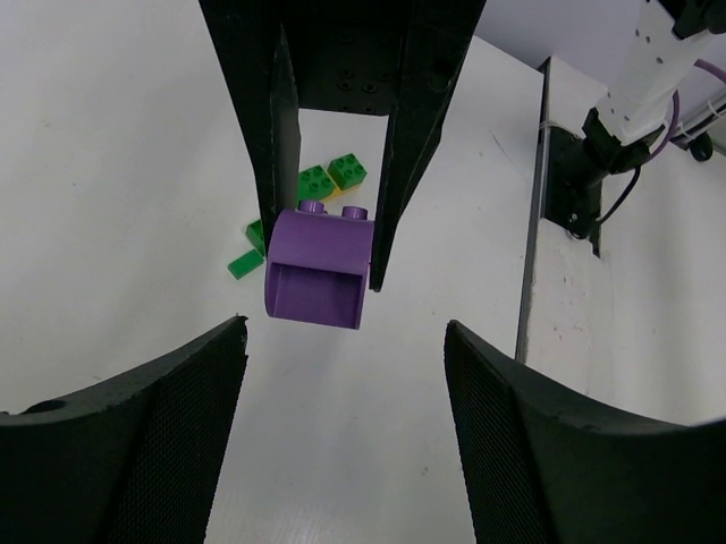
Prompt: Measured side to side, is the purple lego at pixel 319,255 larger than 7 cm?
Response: no

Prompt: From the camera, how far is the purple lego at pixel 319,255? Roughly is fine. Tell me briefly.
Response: In this image, the depth of the purple lego at pixel 319,255 is roughly 14 cm.

